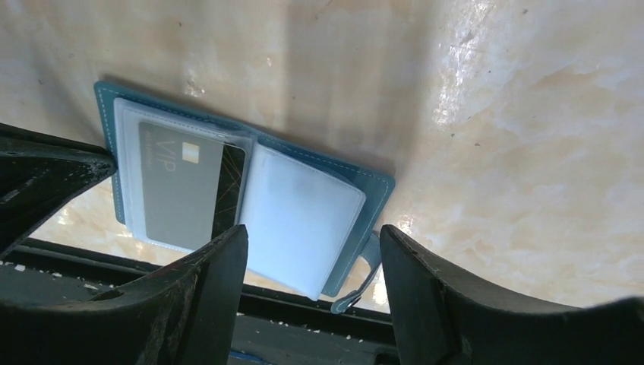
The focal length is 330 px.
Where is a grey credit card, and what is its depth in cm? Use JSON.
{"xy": [190, 163], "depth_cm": 17.2}
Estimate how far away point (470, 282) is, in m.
0.084
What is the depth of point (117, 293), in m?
0.074
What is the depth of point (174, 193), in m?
0.186
